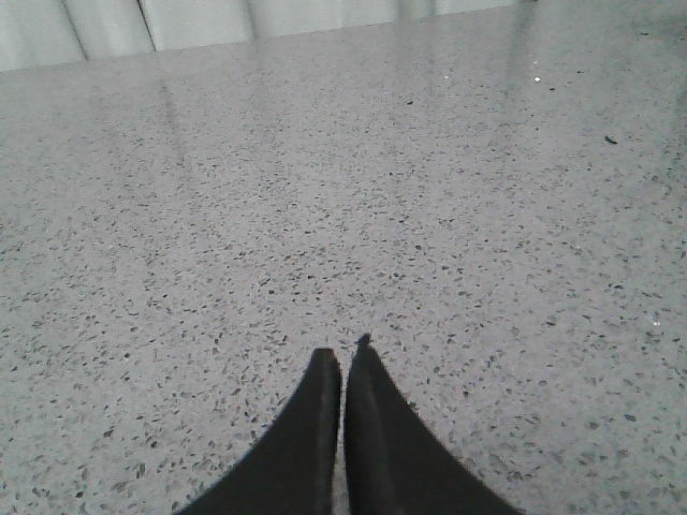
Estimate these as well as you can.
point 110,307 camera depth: 22.3 centimetres
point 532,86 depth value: 37.9 centimetres
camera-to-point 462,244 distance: 23.2 centimetres
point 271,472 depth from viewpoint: 6.9 centimetres
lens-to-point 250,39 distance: 56.6 centimetres
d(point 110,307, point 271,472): 17.7 centimetres
